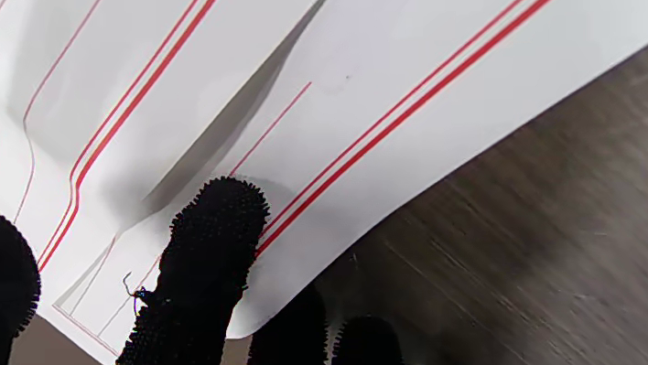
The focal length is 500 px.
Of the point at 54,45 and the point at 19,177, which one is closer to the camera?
the point at 54,45

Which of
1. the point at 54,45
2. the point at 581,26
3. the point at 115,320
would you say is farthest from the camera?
the point at 115,320

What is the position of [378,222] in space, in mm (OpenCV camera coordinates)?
(12, 10, 125)

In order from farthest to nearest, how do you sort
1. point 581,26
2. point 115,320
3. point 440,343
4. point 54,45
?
1. point 115,320
2. point 440,343
3. point 54,45
4. point 581,26

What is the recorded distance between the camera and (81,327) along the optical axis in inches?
8.01

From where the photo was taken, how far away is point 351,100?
11.0cm

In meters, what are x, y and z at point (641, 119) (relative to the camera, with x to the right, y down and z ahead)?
(0.051, -0.010, 0.098)

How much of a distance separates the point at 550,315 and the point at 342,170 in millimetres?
58

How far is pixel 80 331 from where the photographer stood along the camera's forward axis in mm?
206

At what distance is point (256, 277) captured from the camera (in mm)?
136

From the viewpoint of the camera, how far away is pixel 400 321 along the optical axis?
141 mm

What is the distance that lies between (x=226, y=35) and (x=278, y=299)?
0.070 meters

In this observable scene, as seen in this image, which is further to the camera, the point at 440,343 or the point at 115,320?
the point at 115,320

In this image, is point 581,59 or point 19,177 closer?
point 581,59

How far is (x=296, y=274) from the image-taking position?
0.444ft

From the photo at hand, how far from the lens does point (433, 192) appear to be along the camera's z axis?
0.383 ft

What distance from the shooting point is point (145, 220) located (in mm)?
146

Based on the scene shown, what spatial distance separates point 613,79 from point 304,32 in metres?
0.052

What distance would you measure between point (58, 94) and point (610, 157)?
122mm

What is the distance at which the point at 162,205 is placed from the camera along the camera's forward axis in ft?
0.459

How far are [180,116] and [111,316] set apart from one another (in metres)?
0.110

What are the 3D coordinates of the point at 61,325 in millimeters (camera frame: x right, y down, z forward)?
(-121, 66, 209)

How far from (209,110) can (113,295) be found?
3.93 inches
